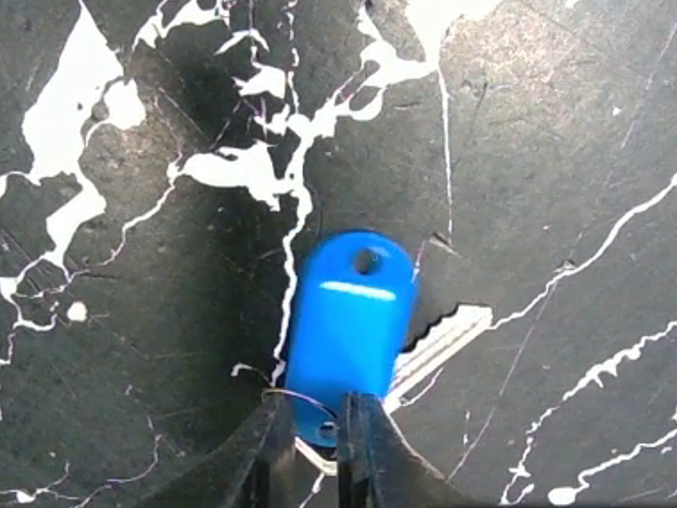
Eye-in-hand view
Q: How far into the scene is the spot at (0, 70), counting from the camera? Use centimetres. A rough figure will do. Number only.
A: 13
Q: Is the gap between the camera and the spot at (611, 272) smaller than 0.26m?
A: Yep.
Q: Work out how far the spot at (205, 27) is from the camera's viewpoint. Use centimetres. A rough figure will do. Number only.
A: 13
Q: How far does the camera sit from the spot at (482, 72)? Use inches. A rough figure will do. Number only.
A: 5
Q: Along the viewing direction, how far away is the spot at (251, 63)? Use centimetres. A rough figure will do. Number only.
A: 13
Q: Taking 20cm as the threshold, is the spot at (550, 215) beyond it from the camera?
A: Nope.
